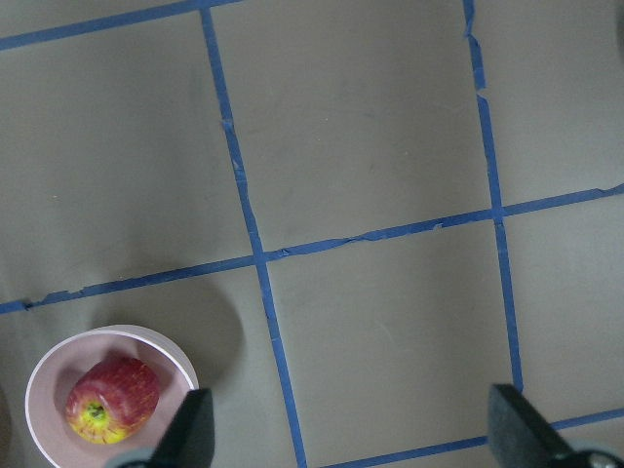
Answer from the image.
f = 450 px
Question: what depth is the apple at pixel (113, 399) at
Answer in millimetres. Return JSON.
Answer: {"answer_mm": 383}

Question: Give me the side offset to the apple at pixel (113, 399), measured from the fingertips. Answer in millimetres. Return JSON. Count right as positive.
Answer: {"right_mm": -184}

